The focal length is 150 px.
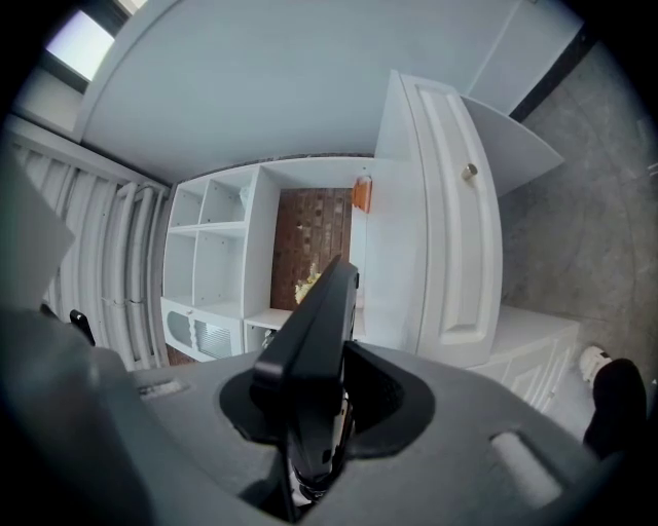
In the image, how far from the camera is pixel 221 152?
2.723 feet

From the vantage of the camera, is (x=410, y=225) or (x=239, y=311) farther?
(x=239, y=311)

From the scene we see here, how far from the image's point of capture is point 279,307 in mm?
897

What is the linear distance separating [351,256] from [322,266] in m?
0.19

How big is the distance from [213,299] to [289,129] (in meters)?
1.06

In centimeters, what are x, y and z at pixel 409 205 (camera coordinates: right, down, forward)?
(13.2, -9.7, 22.9)

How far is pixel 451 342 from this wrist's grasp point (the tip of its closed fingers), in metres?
0.20

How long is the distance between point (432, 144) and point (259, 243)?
71.9 cm

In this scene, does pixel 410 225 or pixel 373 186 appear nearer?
pixel 410 225

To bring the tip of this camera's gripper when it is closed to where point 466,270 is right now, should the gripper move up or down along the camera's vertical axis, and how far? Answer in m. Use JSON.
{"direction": "up", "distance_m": 0.045}

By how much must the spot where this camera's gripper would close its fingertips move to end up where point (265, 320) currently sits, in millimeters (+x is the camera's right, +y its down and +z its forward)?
(-268, 187, 514)

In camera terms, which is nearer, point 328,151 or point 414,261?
point 414,261

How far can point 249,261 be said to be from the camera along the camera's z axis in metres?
0.62

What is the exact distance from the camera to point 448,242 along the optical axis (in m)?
0.18

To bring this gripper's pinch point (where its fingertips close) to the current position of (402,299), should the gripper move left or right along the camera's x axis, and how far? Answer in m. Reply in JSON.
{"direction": "right", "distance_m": 0.128}

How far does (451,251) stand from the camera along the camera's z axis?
7.05 inches

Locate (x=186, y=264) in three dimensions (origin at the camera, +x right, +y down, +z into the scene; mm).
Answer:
(-931, -1, 797)

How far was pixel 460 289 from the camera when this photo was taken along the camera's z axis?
17.5 centimetres

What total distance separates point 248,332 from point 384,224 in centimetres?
66.9

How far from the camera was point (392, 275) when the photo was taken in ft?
1.02

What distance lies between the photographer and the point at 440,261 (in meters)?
0.18

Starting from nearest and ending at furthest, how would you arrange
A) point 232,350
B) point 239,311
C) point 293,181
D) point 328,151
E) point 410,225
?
point 410,225 < point 232,350 < point 239,311 < point 293,181 < point 328,151

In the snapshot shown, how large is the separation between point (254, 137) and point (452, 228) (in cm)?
112.4

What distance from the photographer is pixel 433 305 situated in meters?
0.18

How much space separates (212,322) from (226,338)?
10.3 centimetres

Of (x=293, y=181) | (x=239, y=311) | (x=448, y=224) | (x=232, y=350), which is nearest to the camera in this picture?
(x=448, y=224)

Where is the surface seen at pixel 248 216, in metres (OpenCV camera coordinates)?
(-0.348, -0.208, 0.603)
